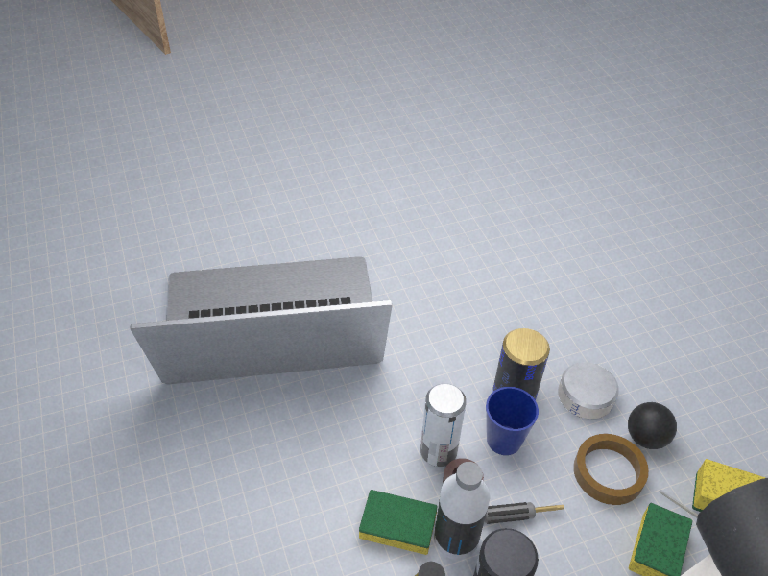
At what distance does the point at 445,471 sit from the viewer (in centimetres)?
106.5

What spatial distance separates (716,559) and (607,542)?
15.42 inches

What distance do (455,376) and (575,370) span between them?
181mm

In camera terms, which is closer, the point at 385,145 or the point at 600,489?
the point at 600,489

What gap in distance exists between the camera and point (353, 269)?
4.368 ft

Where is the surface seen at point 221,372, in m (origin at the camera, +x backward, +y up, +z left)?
(-1.161, -0.127, 0.244)

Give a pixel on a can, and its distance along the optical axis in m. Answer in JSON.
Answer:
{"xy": [522, 361], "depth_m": 1.069}

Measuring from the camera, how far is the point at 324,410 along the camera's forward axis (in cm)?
115.1

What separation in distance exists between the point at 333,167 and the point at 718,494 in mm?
904

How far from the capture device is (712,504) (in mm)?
646

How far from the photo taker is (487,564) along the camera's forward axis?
34.39 inches

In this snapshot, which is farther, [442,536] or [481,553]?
[442,536]

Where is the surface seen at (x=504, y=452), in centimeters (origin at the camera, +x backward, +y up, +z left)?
(-109.8, -23.3, -17.1)

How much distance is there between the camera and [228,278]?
1.31 metres

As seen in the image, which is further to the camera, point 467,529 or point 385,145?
point 385,145

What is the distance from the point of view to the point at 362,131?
5.308 feet

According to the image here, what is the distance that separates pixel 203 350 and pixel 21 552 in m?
0.34

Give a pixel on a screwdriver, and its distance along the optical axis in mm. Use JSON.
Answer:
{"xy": [516, 512], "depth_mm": 1024}

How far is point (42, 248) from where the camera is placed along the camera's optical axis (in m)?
1.37
